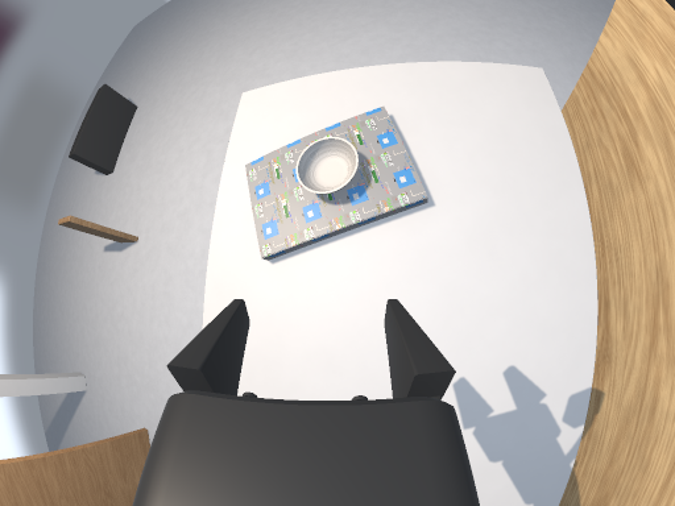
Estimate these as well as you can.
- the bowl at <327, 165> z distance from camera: 0.4 m
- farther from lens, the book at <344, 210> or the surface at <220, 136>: the surface at <220, 136>
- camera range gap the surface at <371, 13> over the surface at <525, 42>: 0.3 m
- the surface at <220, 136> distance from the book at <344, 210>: 1.4 m
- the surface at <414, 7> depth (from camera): 1.3 m
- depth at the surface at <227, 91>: 1.5 m
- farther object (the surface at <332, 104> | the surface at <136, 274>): the surface at <136, 274>
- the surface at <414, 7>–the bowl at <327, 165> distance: 1.8 m
